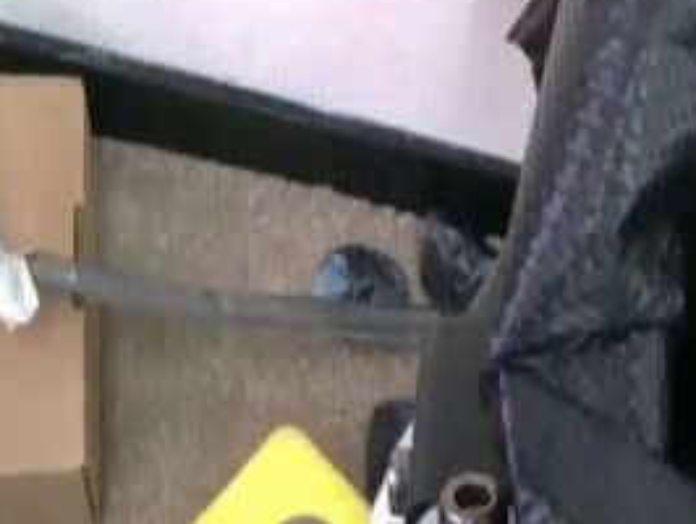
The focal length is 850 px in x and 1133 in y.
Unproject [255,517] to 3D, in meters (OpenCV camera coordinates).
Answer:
(-0.046, 0.099, 0.444)

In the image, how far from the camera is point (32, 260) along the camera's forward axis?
0.44 meters

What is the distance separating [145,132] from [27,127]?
8.2cm

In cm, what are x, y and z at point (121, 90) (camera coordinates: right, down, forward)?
(-13.3, -7.6, 53.6)

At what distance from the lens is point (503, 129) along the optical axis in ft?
1.72

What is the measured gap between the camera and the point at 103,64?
0.53 meters

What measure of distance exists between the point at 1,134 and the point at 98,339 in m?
0.09

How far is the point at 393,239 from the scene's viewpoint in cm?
55.6

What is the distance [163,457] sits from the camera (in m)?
0.47

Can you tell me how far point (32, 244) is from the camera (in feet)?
1.48

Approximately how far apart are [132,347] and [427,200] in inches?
7.65

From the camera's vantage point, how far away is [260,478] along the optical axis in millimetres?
454

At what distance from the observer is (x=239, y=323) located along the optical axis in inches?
20.26

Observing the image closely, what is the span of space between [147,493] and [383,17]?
232 millimetres

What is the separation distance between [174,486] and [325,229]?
157mm

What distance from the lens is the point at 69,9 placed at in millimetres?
513

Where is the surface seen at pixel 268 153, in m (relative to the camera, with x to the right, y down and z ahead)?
(-0.048, -0.051, 0.552)

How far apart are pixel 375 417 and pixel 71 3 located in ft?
0.81
